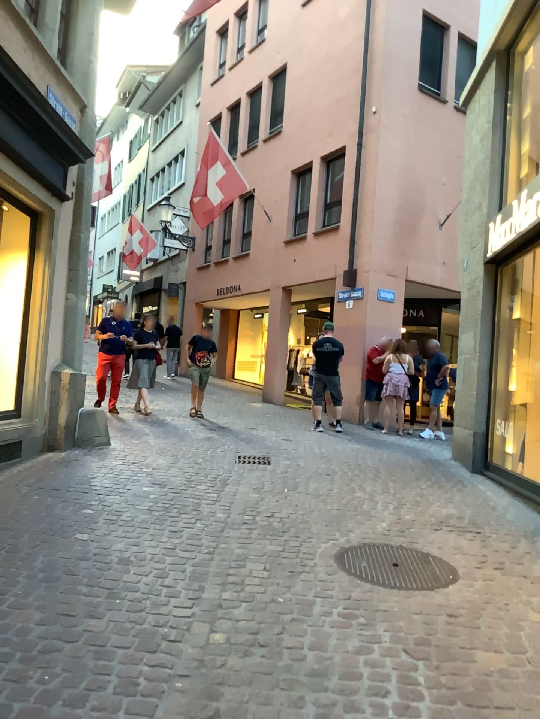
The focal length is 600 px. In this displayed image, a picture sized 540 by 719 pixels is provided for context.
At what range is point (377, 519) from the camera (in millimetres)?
4469

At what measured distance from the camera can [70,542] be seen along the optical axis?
3.51m

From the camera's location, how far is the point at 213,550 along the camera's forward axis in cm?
361

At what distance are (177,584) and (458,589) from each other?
59.6 inches

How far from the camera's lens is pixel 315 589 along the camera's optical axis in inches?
123

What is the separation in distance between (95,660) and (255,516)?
83.9 inches

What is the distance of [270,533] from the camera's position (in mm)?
3998

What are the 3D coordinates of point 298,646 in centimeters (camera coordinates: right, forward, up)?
(12, 253, -125)

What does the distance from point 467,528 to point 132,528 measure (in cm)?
240

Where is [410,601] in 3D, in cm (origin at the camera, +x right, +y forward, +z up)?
(73, 306, -128)

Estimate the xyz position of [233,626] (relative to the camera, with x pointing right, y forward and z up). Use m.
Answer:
(-0.16, 2.67, -1.23)

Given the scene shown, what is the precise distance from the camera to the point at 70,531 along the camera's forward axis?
369cm

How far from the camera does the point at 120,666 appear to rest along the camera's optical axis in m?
2.30

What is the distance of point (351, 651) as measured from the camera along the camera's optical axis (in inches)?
98.3

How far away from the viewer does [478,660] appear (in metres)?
2.48
